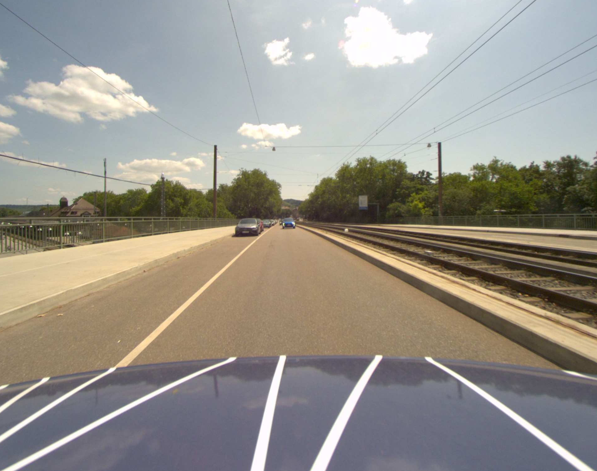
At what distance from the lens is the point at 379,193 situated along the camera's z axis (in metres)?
62.9

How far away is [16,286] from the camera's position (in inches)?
226

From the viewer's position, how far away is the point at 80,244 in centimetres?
1154

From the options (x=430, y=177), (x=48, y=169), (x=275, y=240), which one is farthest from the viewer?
(x=430, y=177)

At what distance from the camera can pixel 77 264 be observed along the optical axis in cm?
830

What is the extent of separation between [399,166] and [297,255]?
55885 mm

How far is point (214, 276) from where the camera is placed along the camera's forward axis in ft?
26.0

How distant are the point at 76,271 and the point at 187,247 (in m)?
5.70

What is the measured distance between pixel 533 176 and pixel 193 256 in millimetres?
62983

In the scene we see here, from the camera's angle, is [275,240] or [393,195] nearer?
[275,240]

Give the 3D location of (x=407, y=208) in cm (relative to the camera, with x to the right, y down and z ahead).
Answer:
(1875, -481, 5025)

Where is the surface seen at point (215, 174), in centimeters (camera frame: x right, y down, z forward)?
(-1141, -832, 3775)

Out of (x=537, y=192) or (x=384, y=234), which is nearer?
(x=384, y=234)

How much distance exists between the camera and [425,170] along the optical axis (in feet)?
212

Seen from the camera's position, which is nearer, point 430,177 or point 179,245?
point 179,245

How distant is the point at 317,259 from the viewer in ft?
35.4

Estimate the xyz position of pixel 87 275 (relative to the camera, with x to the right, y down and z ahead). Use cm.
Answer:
(-533, 101, 694)

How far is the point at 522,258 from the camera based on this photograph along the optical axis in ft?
28.6

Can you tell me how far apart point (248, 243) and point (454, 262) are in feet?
37.1

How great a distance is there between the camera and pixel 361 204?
64.1 metres

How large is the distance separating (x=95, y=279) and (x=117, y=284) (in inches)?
20.8

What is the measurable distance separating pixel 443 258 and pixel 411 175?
60.7m

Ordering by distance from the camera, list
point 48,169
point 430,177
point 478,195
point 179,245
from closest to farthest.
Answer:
point 48,169 → point 179,245 → point 478,195 → point 430,177
